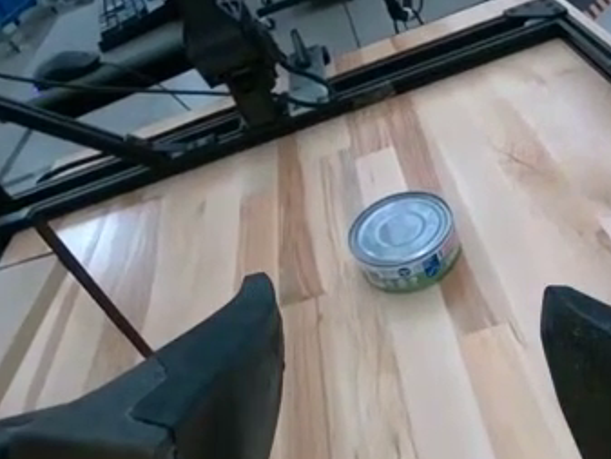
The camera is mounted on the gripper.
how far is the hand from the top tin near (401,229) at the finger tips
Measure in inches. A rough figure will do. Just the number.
14

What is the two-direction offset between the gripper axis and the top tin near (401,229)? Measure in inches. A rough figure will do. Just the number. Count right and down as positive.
1, 5

